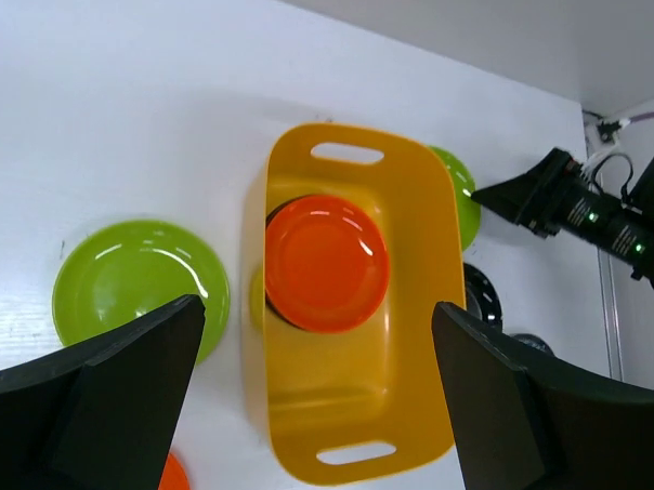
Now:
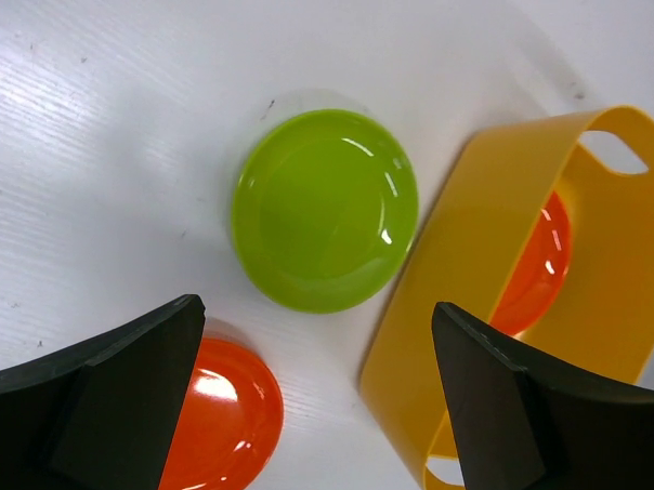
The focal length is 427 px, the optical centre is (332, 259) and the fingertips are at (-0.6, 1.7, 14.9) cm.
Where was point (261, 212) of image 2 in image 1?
[81, 323]
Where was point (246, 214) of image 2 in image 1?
[70, 330]
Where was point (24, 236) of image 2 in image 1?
out of view
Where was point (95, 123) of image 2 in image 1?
out of view
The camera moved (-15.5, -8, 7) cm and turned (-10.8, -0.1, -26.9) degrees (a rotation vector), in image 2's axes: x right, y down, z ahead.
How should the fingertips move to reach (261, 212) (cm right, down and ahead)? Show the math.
Match in image 1: (81, 323)
Lens distortion: small
Corrected for the turn = (81, 323) rotated by (10.8, 0.1, 26.9) degrees = (95, 123)
Parallax in x = 95 - 261 = -166 px
Pixels from centre = 95 - 332 = -237 px
Depth = (focal length * move right - pixels from centre * move ahead) / parallax = (427 * (-15.5) - (-237) * 7) / (-166) = (-6618.5 - (-1659)) / (-166) = -4959.5 / (-166) = 29.9 cm
Right of the camera = (x - centre x) * depth / focal length = (261 - 332) * 29.9 / 427 = -5.0 cm
Down from the camera = (y - centre y) * depth / focal length = (212 - 259) * 29.9 / 427 = -3.3 cm
From the fingertips = (right, down, depth) - fingertips = (-5.0, -3.3, 29.9) - (-0.6, 1.7, 14.9) = (-4.4, -5.0, 15.0) cm
If I closed now, would that point be between the fingertips? no
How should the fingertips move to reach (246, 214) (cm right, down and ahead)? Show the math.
Match in image 1: (70, 330)
Lens distortion: small
Corrected for the turn = (70, 330) rotated by (10.8, 0.1, 26.9) degrees = (82, 125)
Parallax in x = 82 - 246 = -164 px
Pixels from centre = 82 - 332 = -250 px
Depth = (focal length * move right - pixels from centre * move ahead) / parallax = (427 * (-15.5) - (-250) * 7) / (-164) = (-6618.5 - (-1750)) / (-164) = -4868.5 / (-164) = 29.7 cm
Right of the camera = (x - centre x) * depth / focal length = (246 - 332) * 29.7 / 427 = -6.0 cm
Down from the camera = (y - centre y) * depth / focal length = (214 - 259) * 29.7 / 427 = -3.1 cm
From the fingertips = (right, down, depth) - fingertips = (-6.0, -3.1, 29.7) - (-0.6, 1.7, 14.9) = (-5.4, -4.8, 14.8) cm
If I closed now, would that point be between the fingertips? no
